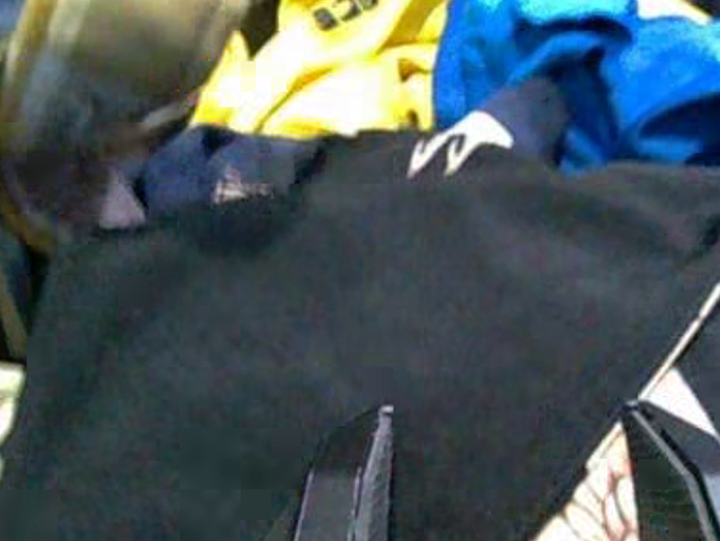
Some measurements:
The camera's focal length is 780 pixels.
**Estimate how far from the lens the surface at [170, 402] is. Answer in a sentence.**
That's 12.1 cm.

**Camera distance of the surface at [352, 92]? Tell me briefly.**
Around 37.7 cm.

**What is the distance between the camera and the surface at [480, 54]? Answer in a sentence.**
Its depth is about 33.1 cm.

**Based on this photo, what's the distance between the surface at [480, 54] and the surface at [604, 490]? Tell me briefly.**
25.2 cm

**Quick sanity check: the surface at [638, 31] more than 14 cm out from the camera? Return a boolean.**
True

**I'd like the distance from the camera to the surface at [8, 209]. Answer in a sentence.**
I'd say 13.0 cm.

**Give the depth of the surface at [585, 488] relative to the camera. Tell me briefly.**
11.3 cm, roughly.

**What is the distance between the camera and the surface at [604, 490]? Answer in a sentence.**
I'd estimate 11.3 cm.

